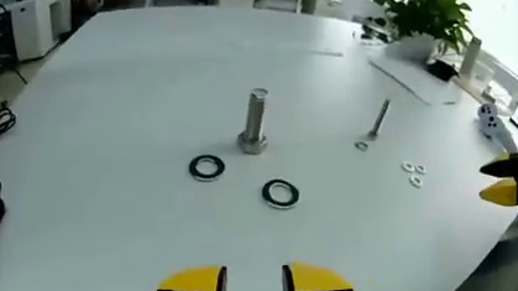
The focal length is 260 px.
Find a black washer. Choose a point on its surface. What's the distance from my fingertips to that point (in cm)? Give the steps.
Where the fingertips would meet: at (245, 251), depth ~ 12.4 cm
Black washer: at (216, 161), depth ~ 27.0 cm
Ahead = object depth - fingertip depth = 27.0 - 12.4 = 14.6 cm
Right of the fingertips ~ -3.2 cm
Down from the fingertips ~ -3.9 cm
Total distance = sqrt(ahead**2 + right**2 + down**2) = sqrt(14.6**2 + (-3.2)**2 + (-3.9)**2) = 15.4 cm
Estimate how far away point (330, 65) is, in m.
0.565
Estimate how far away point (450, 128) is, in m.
0.435
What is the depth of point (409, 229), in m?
0.227
